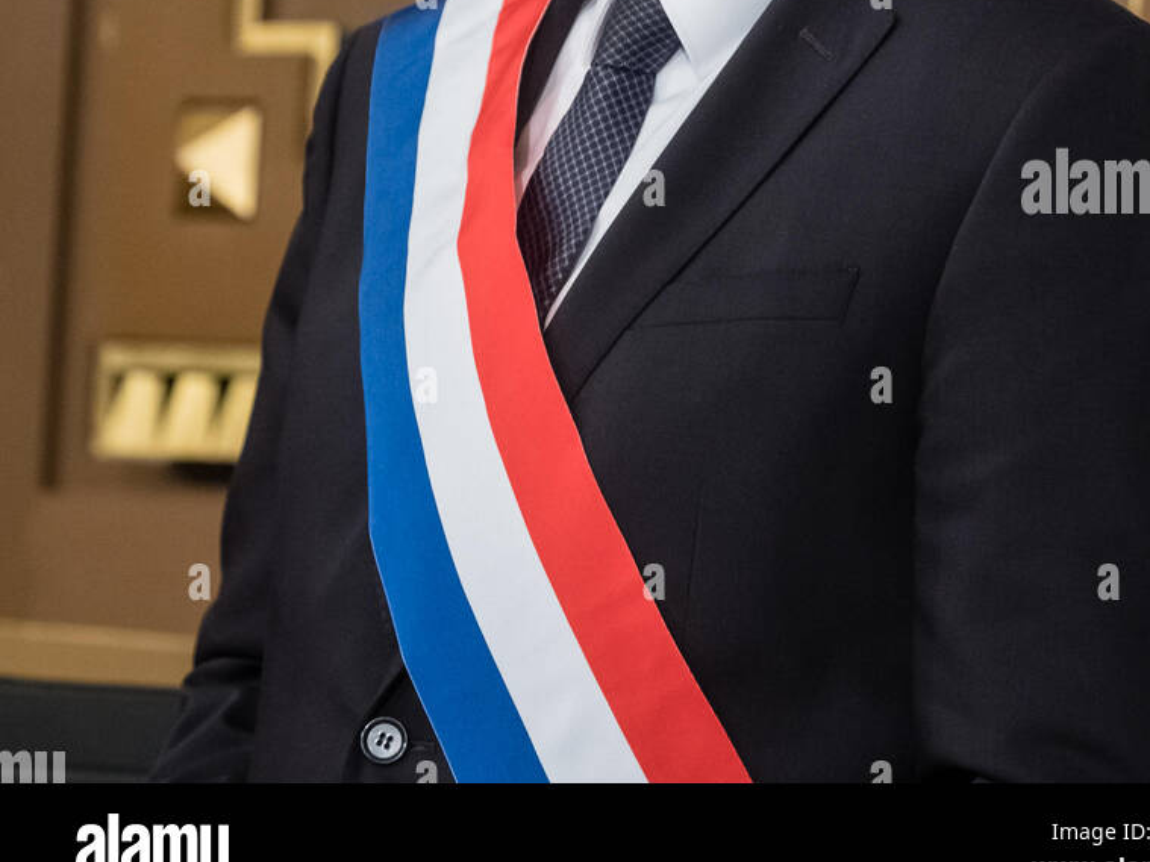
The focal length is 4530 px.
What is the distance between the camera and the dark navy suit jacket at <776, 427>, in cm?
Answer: 215 centimeters.
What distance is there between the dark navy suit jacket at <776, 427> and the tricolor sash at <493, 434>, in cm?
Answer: 17 centimeters.
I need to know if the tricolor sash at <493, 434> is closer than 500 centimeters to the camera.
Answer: Yep.
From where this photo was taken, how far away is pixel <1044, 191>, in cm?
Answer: 215 centimeters.
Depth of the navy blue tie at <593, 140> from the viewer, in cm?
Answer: 232 centimeters.
